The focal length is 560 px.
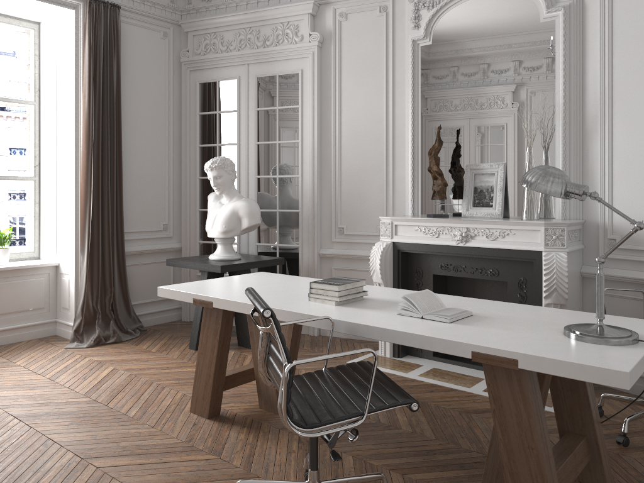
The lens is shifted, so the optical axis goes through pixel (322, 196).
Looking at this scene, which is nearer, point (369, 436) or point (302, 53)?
point (369, 436)

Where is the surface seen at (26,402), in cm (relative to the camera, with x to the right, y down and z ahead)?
(-188, 131, 354)

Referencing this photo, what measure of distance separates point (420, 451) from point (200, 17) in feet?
15.4

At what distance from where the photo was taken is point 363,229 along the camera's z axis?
201 inches

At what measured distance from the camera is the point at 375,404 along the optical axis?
6.72ft

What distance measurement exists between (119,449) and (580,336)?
2.30 metres

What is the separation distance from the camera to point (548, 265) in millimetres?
3640

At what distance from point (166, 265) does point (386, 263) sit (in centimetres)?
198

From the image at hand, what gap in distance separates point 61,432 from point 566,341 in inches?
105

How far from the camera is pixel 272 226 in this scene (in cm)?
543

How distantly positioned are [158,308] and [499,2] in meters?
4.30

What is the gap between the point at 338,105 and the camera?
519cm

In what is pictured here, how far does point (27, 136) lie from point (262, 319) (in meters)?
4.28

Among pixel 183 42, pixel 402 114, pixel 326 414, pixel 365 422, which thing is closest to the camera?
pixel 326 414

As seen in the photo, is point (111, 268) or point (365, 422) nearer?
point (365, 422)

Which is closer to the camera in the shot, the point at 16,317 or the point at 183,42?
the point at 16,317

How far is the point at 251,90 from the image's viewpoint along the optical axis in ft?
18.1

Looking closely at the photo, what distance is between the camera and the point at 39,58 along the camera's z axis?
5.47 meters

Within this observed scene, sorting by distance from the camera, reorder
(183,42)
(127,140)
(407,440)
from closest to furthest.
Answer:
1. (407,440)
2. (127,140)
3. (183,42)

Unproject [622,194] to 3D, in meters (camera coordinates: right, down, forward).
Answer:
(2.03, -0.01, 3.77)

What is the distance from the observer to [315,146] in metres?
5.21

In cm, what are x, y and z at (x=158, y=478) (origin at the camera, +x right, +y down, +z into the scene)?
(-76, 131, 259)

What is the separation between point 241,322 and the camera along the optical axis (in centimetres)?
484
